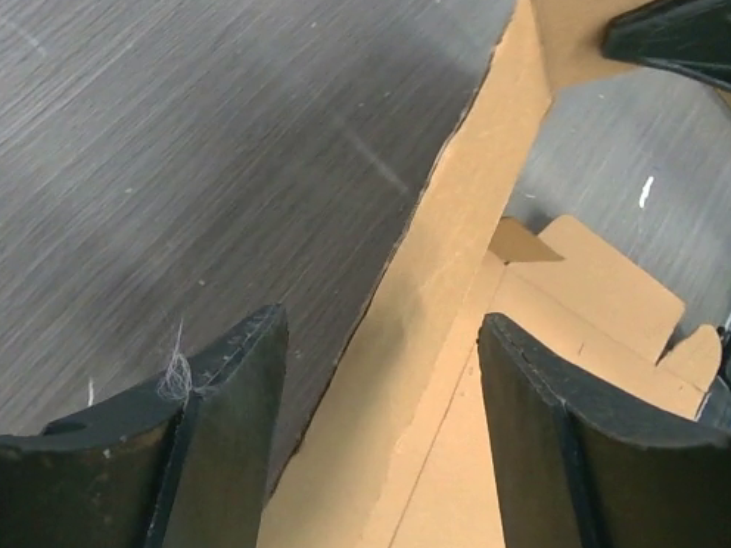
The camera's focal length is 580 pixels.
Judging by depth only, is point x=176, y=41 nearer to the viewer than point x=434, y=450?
Yes
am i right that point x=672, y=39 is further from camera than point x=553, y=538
Yes
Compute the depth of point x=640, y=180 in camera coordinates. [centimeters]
48.9
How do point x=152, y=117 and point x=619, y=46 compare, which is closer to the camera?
point x=619, y=46
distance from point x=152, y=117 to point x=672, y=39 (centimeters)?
25.9
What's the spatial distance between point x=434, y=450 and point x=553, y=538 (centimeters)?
31.7
